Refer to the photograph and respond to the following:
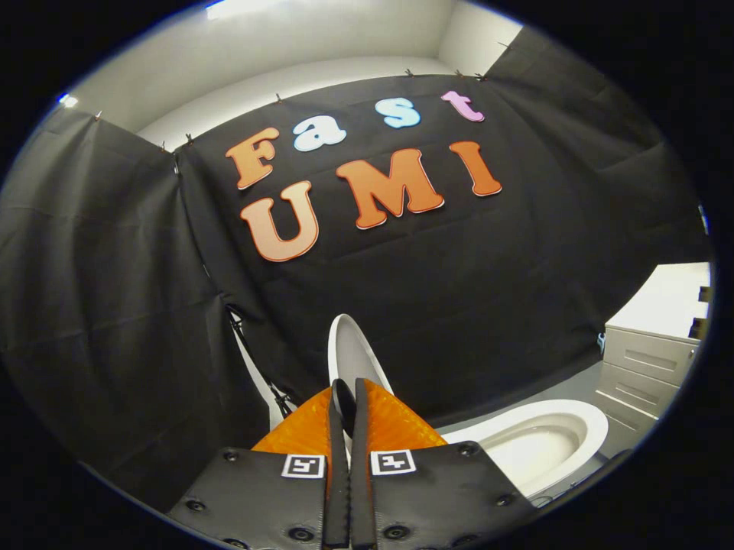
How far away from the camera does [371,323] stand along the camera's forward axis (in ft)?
3.114

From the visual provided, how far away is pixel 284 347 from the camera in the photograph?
104.1cm

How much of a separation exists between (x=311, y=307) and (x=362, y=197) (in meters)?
0.530

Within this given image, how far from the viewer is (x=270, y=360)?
1.029 meters

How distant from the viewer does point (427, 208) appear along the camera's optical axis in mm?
916

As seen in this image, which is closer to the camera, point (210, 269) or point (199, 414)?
point (199, 414)

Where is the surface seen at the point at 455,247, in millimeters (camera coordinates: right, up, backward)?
(343, 122, -926)

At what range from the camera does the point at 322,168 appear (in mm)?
929

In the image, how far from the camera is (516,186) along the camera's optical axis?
0.941 metres

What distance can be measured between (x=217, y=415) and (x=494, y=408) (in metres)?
1.236

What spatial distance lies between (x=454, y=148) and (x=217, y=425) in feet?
5.203

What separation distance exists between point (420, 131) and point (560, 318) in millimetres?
1190

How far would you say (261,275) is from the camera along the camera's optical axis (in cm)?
98.4

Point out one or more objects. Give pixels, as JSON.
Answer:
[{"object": "grey floor strip", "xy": [563, 390]}, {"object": "white toilet bowl", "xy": [540, 441]}, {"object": "grey drawer cabinet", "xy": [647, 367]}, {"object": "white toilet lid", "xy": [350, 351]}]

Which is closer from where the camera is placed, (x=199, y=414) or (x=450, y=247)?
(x=199, y=414)

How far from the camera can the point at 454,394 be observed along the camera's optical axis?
971 mm

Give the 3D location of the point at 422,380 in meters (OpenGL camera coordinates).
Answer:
(0.245, -0.514, -0.966)
